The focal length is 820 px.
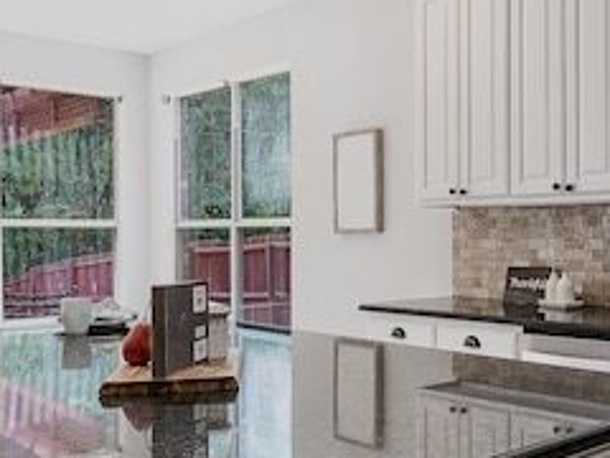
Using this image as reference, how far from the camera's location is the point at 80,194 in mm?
6842

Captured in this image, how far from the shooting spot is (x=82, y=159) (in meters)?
6.86

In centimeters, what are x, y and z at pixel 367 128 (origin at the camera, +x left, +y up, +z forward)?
(-37, 58, 474)

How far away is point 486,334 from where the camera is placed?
10.5 ft

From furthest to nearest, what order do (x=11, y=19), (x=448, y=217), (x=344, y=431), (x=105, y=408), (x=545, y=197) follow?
(x=11, y=19) → (x=448, y=217) → (x=545, y=197) → (x=105, y=408) → (x=344, y=431)

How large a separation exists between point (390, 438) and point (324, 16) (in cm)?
416

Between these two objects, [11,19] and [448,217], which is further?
[11,19]

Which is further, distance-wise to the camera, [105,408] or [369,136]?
[369,136]

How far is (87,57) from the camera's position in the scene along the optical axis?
6754mm

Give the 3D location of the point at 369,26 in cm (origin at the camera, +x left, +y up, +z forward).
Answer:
(-39, 115, 472)

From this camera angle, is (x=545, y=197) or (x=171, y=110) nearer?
(x=545, y=197)

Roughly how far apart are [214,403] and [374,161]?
126 inches

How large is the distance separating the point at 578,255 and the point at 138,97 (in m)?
4.42

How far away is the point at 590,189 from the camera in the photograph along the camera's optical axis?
3.11 meters

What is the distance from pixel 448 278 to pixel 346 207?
871 millimetres

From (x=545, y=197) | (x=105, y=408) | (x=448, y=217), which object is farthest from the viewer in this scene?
(x=448, y=217)

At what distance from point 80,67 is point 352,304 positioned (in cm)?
314

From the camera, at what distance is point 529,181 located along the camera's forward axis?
3343 millimetres

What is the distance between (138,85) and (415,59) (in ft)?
11.8

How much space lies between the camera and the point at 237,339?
2393 millimetres

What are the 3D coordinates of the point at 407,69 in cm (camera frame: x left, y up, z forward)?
(-57, 86, 444)

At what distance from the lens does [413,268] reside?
4479 mm

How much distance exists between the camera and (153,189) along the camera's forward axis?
6.94 m
